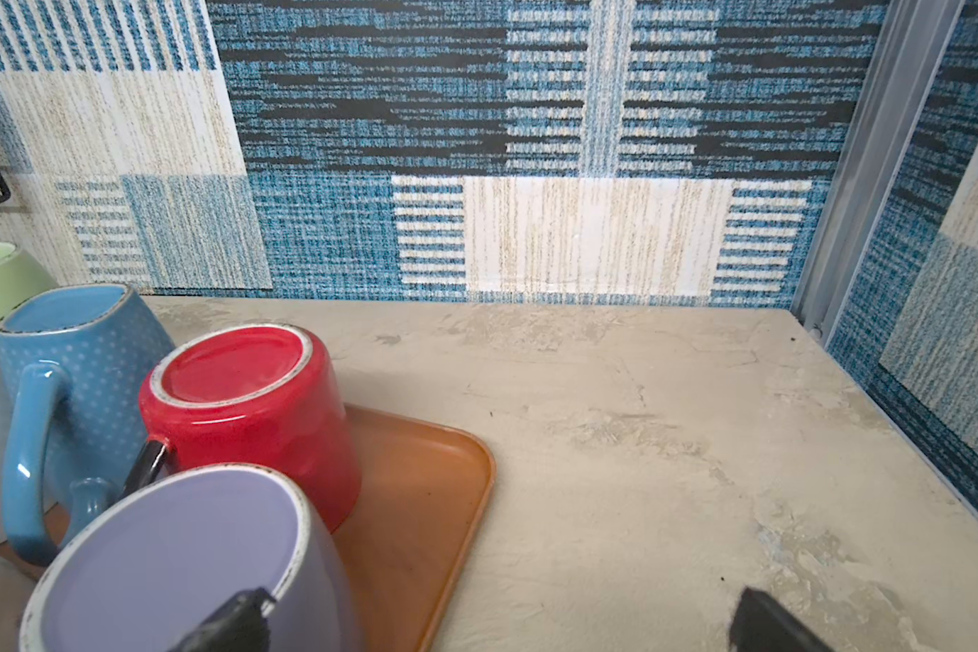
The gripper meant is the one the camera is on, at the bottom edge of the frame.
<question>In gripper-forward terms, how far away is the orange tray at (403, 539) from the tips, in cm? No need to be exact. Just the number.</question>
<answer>12</answer>
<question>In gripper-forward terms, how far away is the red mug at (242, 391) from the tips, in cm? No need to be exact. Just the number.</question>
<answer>12</answer>
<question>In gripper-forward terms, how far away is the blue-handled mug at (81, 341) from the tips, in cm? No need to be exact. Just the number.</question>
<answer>14</answer>
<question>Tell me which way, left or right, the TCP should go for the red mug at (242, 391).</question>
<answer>left</answer>
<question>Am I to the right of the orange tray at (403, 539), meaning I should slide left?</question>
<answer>Yes.</answer>
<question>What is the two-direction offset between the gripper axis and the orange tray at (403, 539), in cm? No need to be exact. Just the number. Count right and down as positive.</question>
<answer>[-5, 11]</answer>
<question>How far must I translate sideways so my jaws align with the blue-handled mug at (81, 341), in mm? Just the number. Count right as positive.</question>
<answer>-189</answer>
